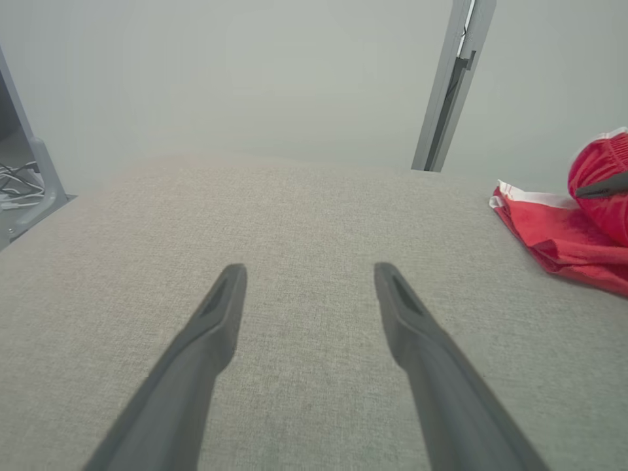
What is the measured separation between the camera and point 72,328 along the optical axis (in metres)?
0.202

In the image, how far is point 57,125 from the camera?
31.50 inches

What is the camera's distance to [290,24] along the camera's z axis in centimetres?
62.1

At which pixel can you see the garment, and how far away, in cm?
(617, 223), 26.1 cm

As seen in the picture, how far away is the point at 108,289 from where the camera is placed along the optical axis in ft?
0.752

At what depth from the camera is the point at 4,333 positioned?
19.9 cm

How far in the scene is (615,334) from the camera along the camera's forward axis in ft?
0.693

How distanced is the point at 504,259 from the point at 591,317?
7.3 centimetres

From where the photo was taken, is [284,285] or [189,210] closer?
[284,285]

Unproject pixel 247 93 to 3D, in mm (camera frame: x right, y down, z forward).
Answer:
(-141, -305, 701)

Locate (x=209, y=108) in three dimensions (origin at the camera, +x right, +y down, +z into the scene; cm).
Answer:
(-23.2, -28.4, 73.0)

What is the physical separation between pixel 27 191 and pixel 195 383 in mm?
1394

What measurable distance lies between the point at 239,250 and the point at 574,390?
0.245 meters

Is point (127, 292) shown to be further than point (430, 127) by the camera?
No

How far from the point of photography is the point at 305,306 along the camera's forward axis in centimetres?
22.1

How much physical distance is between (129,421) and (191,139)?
0.811 m

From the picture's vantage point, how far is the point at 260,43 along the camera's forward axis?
25.43 inches

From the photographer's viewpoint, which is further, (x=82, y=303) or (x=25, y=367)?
(x=82, y=303)
